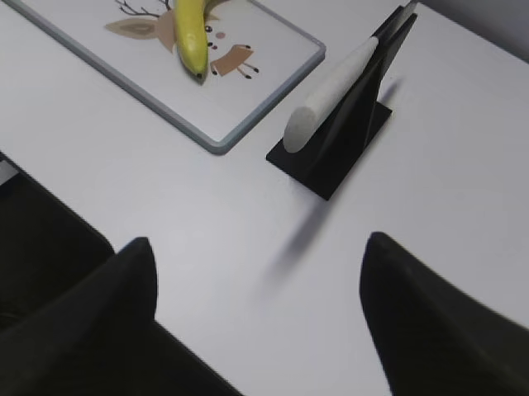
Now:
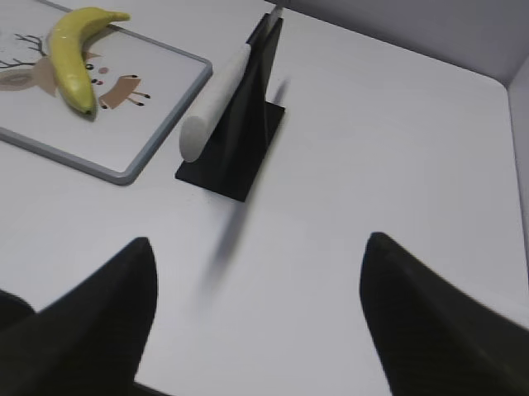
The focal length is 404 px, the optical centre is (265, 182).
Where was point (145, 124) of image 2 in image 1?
[249, 98]
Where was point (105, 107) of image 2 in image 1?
[215, 73]
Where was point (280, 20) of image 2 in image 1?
[414, 16]
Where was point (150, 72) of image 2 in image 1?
[264, 45]
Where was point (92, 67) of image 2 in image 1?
[210, 29]
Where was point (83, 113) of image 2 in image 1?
[195, 75]
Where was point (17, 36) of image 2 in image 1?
out of view
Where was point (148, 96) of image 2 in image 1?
[257, 70]
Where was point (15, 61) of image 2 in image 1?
[142, 10]
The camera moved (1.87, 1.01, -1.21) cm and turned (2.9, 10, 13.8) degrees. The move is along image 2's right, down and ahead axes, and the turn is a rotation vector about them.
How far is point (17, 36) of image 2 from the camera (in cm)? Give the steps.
Match in image 1: out of view, so can't triangulate
Depth by eye ≈ 49.8 cm
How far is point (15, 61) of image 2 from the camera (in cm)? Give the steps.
Match in image 1: (142, 10)
Lens distortion: small
Without the rotation = (142, 10) rotated by (-2.9, -10, -13.8) degrees = (25, 66)
Disparity in x = 25 - 15 = 10 px
Pixels from centre = 25 - 265 = -240 px
Depth = (focal length * move right - pixels from centre * move ahead) / disparity = (404 * 1.87 - (-240) * (-1.21)) / 10 = (755.48 - 290.4) / 10 = 465.08 / 10 = 46.5 cm
